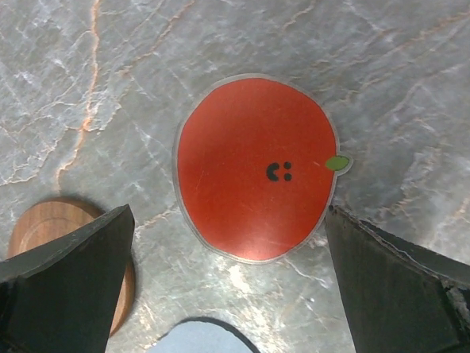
For the red coaster seen at (257, 160) to end up at the brown coaster seen at (56, 216), does it shift right or left?
[a] left [b] right
a
Take the brown coaster seen at (56, 216) as the reference point: in the frame, is the red coaster seen at (257, 160) up or down from it?
[a] up [b] down
a
